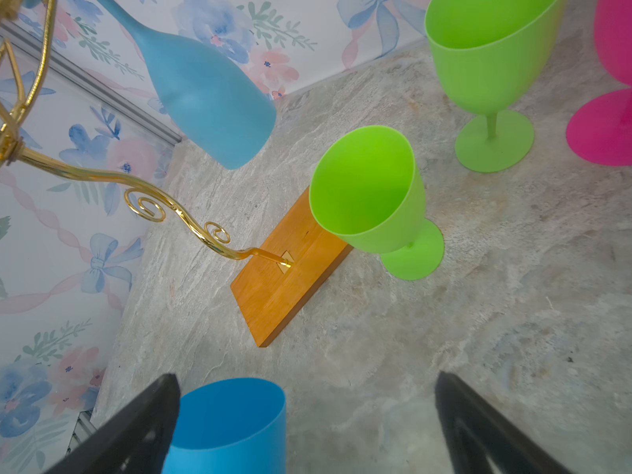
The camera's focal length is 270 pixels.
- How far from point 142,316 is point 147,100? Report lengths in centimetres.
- Approximately 52.0 centimetres.
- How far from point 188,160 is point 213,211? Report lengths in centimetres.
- Approximately 22.9 centimetres.
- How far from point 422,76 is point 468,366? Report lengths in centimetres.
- Approximately 36.2 centimetres.
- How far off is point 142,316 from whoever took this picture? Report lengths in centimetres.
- Approximately 60.9 centimetres.
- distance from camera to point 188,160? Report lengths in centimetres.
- Approximately 71.1 centimetres.
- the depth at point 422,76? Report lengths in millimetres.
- Approximately 392 millimetres.
